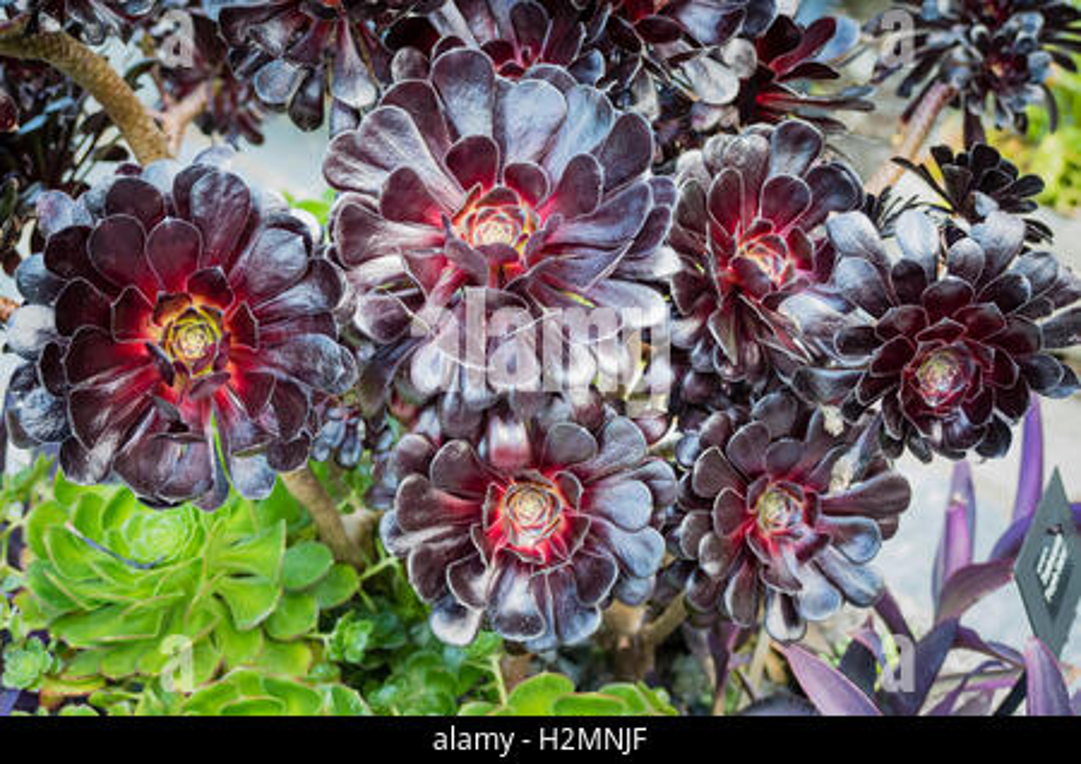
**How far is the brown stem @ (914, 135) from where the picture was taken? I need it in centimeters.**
101.8 cm

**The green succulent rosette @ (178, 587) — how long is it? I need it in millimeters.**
204 mm

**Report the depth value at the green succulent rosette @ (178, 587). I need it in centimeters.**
94.4 cm

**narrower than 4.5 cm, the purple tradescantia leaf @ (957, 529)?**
yes

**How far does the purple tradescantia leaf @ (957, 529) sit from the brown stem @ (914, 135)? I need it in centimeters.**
28.4 cm

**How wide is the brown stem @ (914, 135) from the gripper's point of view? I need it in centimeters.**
1.6 cm

